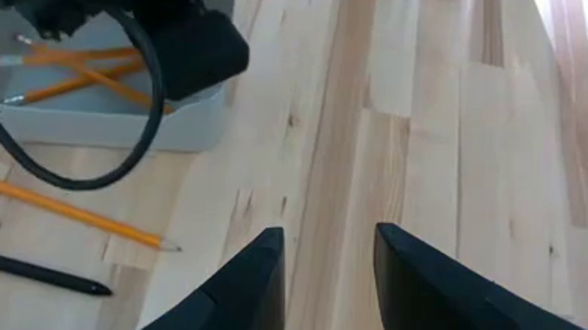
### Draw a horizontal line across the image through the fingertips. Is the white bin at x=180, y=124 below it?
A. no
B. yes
A.

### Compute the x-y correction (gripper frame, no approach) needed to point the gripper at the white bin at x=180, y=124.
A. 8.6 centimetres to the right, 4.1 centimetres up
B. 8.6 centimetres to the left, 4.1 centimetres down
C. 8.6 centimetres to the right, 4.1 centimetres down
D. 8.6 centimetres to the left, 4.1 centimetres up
B.

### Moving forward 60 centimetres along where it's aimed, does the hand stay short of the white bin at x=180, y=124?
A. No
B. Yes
A.

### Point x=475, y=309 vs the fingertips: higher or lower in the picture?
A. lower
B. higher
A.

